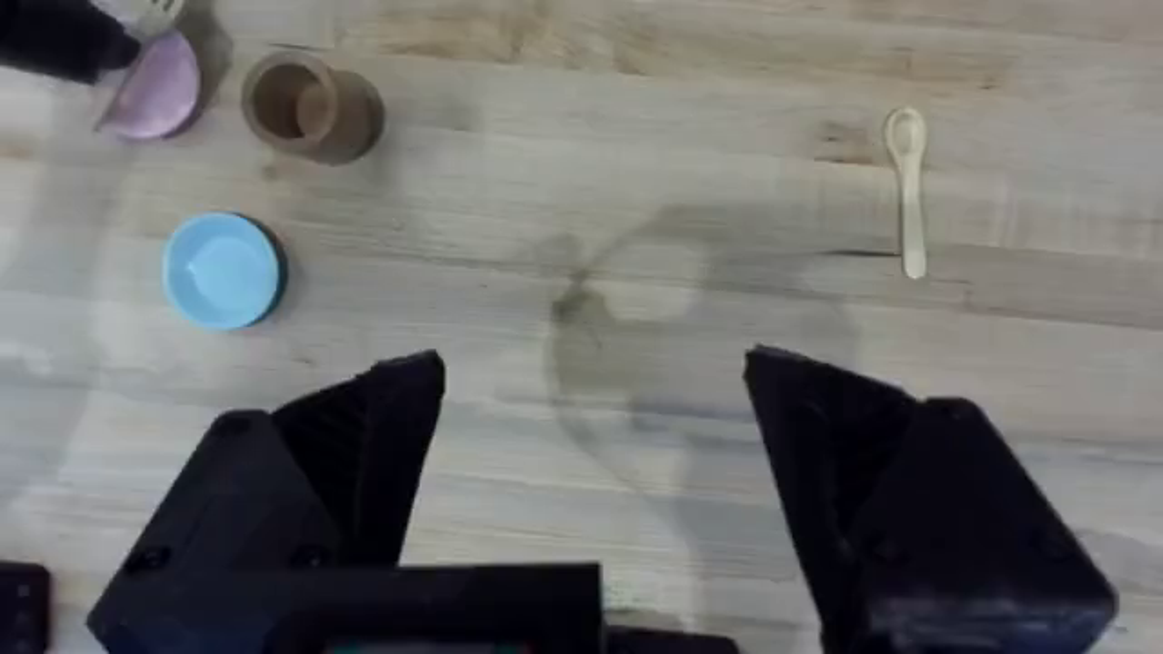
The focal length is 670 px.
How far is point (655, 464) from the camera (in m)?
0.461
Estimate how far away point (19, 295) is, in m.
0.458
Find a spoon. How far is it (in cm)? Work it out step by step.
Location: (905, 133)
Edges: (905, 108), (905, 273)
Size in pixels = 273 - 108 = 165 px
Actual size ≈ 10.9 cm
Depth = focal length · actual size / size in pixels = 670 · 10.9 / 165 = 44.3 cm
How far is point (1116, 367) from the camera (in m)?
0.449
